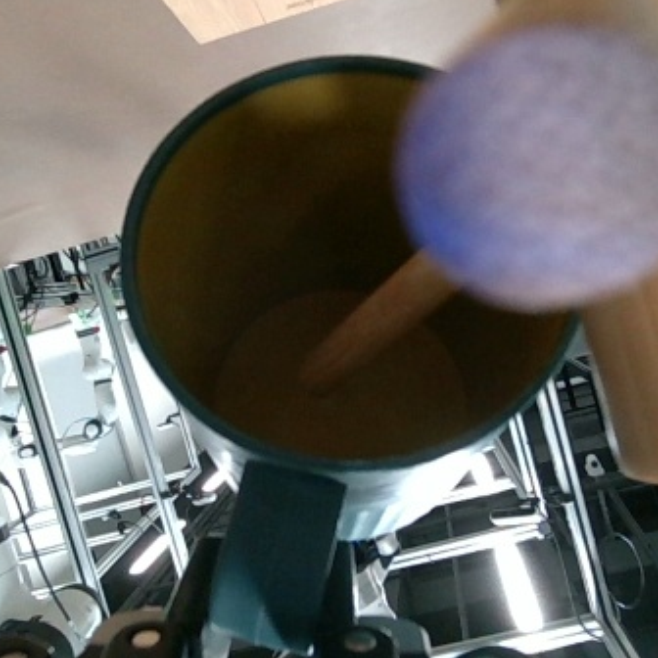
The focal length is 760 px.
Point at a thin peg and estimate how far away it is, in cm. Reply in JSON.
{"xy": [375, 326], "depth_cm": 15.0}
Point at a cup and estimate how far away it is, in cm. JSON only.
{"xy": [255, 296], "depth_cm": 19.7}
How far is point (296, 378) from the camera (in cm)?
19.9
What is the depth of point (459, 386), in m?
0.198
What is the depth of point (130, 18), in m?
0.616
